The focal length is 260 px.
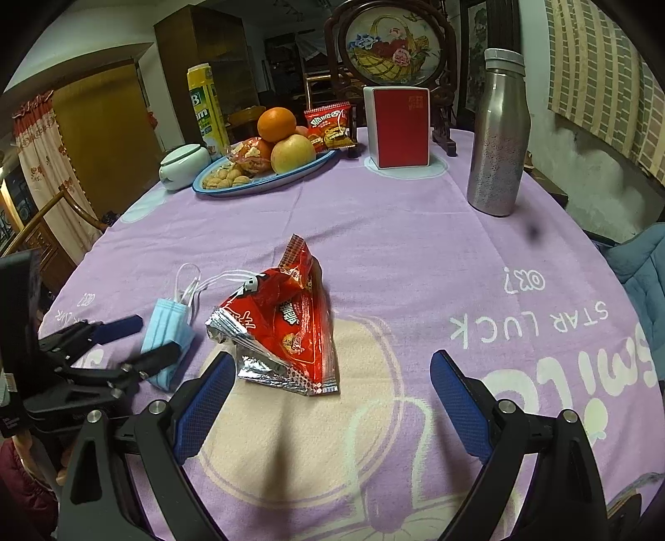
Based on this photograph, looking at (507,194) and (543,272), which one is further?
(507,194)

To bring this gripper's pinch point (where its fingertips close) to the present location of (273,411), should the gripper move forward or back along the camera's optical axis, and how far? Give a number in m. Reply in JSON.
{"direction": "forward", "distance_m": 0.025}

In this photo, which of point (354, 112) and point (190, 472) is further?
point (354, 112)

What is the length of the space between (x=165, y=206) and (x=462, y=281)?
56.1 centimetres

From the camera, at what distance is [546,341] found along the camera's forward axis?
152mm

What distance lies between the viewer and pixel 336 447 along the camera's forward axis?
13.3 centimetres

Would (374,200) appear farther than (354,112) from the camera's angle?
No

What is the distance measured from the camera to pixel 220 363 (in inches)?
3.88

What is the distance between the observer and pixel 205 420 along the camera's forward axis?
0.077m

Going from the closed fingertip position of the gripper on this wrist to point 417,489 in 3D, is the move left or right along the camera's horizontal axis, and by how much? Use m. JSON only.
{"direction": "right", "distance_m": 0.047}

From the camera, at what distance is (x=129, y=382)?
109mm

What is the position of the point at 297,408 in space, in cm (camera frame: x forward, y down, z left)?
(15.4, 8.3, 2.4)

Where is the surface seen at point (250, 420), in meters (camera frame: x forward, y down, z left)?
(0.150, 0.094, 0.057)

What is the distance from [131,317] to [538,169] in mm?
1708

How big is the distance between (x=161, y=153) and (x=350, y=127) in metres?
2.488

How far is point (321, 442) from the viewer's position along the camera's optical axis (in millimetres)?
136

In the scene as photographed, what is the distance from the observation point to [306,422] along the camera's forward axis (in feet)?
0.480

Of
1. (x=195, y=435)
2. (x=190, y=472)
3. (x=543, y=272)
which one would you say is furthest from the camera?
(x=543, y=272)

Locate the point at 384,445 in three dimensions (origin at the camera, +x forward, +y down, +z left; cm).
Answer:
(13.0, 9.8, -3.0)

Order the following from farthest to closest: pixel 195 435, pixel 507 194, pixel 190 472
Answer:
pixel 507 194, pixel 190 472, pixel 195 435

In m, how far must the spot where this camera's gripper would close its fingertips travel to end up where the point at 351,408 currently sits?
0.049

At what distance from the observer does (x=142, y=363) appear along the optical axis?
0.126 m

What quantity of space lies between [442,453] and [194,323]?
229 millimetres

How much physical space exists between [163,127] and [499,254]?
111.30 inches

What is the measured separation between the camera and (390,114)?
32.9 cm

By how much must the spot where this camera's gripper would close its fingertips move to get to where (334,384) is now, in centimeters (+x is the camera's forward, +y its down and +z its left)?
(2.7, 2.9, 0.1)

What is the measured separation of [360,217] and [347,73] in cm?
34.1
